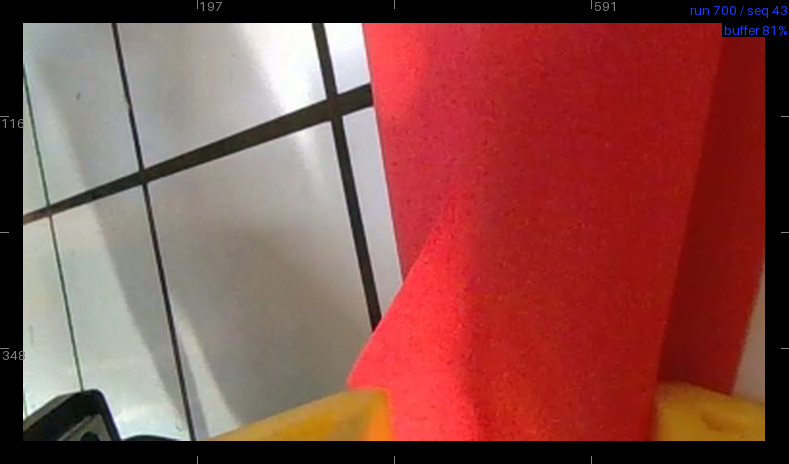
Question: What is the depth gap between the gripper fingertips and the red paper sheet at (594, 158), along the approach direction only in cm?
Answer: 1.0

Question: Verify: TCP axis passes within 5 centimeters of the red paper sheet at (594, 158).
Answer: yes

